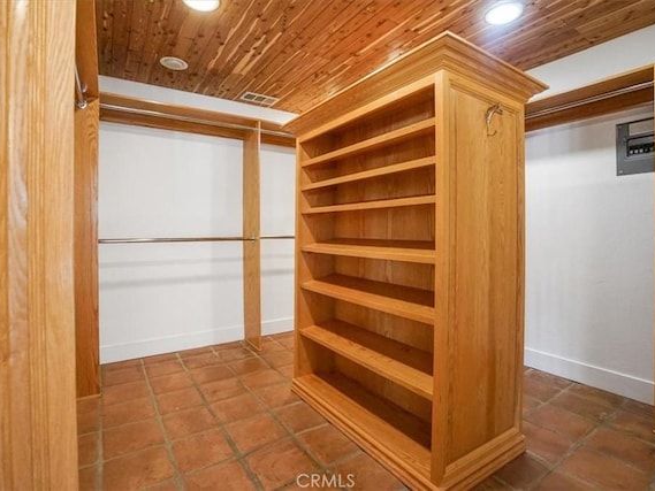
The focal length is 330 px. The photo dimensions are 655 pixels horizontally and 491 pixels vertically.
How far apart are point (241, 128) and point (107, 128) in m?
1.06

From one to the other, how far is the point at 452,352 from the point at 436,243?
0.45 meters

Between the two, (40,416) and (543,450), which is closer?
(40,416)

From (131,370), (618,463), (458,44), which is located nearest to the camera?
(458,44)

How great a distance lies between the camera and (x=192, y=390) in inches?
92.1

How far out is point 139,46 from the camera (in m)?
2.29

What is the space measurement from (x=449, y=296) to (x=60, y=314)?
3.96ft

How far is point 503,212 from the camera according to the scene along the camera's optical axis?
1547 millimetres

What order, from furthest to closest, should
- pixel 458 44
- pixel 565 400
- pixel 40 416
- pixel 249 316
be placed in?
pixel 249 316, pixel 565 400, pixel 458 44, pixel 40 416

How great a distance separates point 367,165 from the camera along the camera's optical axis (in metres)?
2.07

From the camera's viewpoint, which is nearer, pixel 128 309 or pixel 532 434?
pixel 532 434

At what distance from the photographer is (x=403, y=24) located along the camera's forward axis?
2.07 m

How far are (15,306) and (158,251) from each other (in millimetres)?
2698

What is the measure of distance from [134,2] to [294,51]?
0.99m

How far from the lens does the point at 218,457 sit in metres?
1.65

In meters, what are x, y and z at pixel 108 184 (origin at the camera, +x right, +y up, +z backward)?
(-1.81, 0.50, -2.77)

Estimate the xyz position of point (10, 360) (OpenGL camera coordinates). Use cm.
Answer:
(-45, -16, -48)

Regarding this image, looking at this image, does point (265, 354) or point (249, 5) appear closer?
point (249, 5)

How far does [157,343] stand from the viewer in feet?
9.73

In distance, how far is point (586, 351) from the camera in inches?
94.9

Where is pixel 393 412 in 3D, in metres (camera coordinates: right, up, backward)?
(0.37, -0.94, -1.88)

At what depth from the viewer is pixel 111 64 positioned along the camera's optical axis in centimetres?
255

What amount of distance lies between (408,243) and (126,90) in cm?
272
